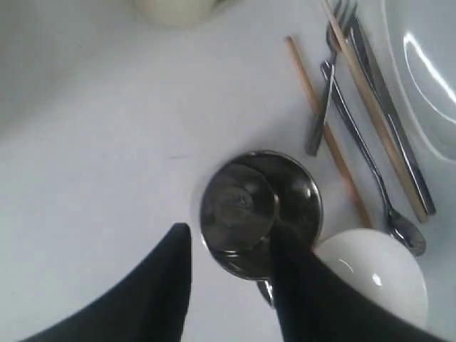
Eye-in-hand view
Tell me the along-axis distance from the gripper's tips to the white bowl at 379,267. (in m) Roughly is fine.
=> Roughly 0.13 m ahead of the tips.
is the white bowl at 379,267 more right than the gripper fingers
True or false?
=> true
